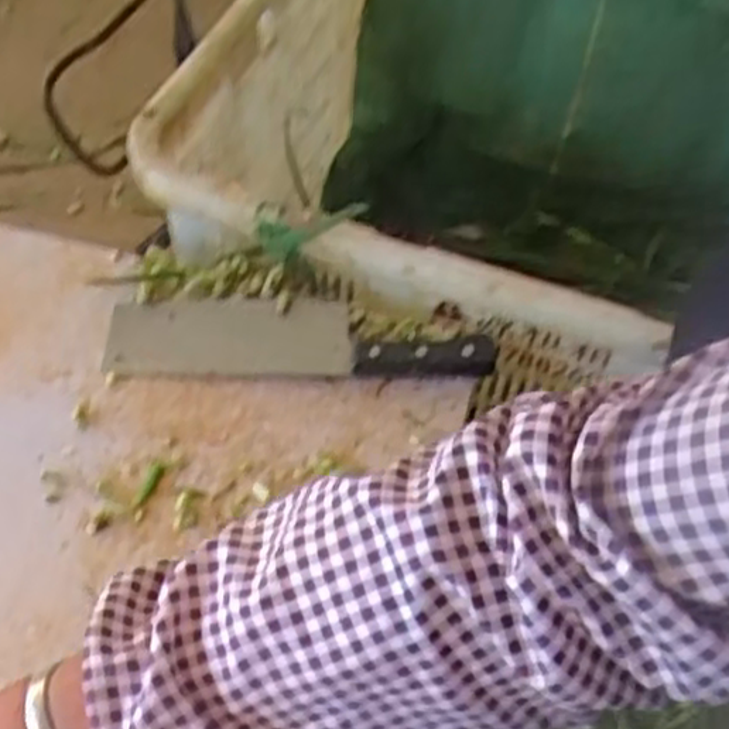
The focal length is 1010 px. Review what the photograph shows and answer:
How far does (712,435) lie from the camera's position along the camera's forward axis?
0.315 metres

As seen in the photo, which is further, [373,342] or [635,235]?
[635,235]

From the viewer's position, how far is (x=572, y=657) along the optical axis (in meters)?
0.347

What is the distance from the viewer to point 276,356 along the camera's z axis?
706 mm

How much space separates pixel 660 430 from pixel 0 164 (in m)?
1.067

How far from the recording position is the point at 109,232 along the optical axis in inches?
48.22

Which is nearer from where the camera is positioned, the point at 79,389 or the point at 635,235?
the point at 79,389

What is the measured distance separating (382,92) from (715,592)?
89.0 cm

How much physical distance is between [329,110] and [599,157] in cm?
29.8

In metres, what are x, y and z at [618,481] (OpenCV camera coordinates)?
(0.083, 0.039, 0.335)

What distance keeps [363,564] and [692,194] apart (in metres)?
0.838

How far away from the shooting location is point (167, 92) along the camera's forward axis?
0.785 metres

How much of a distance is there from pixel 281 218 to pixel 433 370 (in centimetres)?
15.3

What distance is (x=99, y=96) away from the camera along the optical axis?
46.61 inches

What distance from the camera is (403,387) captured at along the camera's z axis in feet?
2.319

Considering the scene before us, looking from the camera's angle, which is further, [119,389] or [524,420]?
[119,389]

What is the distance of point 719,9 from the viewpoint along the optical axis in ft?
3.119

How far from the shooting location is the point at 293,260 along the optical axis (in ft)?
2.476

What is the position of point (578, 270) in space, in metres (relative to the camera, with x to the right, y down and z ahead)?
(0.230, -0.099, 1.122)

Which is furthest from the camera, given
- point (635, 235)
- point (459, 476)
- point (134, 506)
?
point (635, 235)

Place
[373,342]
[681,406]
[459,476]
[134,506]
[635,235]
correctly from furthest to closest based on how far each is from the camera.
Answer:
1. [635,235]
2. [373,342]
3. [134,506]
4. [459,476]
5. [681,406]

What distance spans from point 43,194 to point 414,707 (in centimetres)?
97.1

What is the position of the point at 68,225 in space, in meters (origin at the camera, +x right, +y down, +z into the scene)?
(-0.354, -0.165, 1.216)
